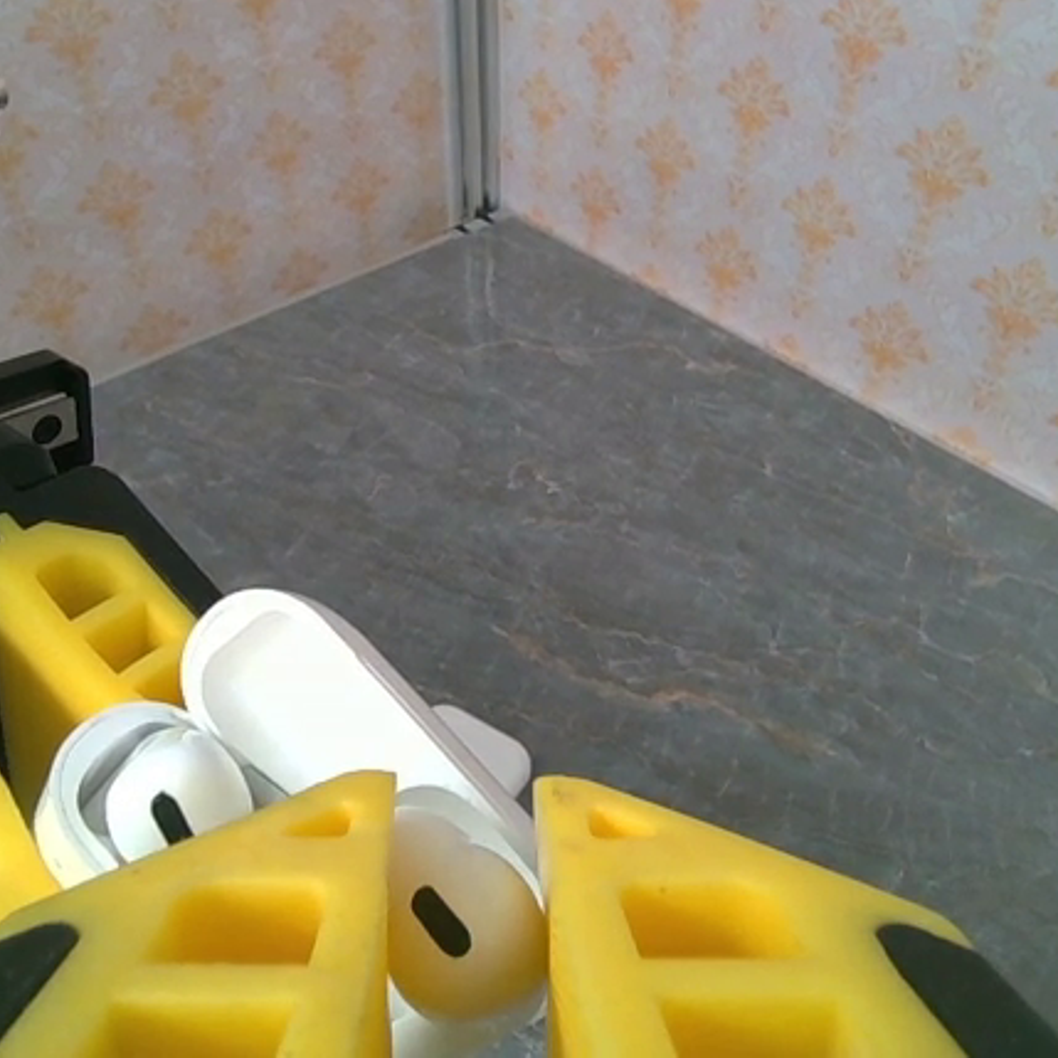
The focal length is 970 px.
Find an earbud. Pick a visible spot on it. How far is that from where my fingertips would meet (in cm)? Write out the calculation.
Where the fingertips would meet: pixel (477, 820), depth ≈ 9.3 cm
Earbud: pixel (176, 787), depth ≈ 10.4 cm
Ahead = object depth - fingertip depth = 10.4 - 9.3 = 1.1 cm
Right of the fingertips ≈ -3.3 cm
Down from the fingertips ≈ 0.1 cm
Total distance = √(ahead² + right² + down²) = √(1.1² + (-3.3)² + 0.1²) = 3.5 cm
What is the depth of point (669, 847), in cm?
7.4
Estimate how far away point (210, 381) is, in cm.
70.4
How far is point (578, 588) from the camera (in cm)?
54.0
